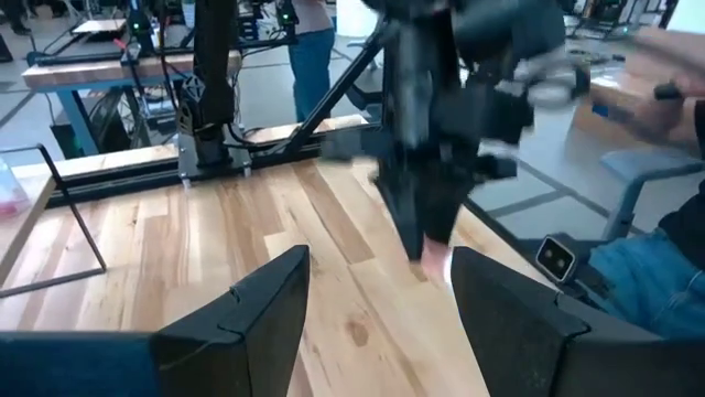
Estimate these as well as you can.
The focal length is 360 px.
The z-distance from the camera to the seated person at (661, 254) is 67.1 centimetres.
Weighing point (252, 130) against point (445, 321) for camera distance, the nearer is point (445, 321).
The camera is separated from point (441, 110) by 24.5 centimetres.
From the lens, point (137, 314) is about 40.9 centimetres away.
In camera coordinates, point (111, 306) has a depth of 42.0 centimetres.
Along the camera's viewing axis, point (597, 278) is 40.2 centimetres out.
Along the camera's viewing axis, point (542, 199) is 223.3 centimetres out.
